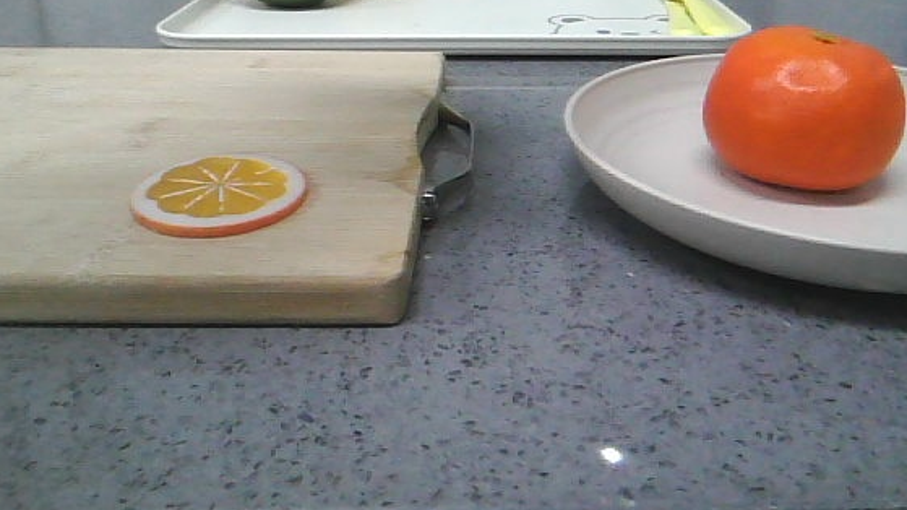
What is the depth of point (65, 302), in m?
0.23
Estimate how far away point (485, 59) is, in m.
0.49
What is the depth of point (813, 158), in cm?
28.2
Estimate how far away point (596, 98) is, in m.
0.35
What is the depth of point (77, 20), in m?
0.78
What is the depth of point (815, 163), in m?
0.28
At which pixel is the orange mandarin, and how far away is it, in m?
(792, 106), 0.280 m
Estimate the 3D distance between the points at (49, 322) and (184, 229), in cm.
4.5
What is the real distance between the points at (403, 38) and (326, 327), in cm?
28.1
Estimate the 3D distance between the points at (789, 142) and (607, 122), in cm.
9.1
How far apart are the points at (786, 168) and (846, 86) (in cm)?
3.4
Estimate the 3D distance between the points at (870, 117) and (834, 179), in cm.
2.4
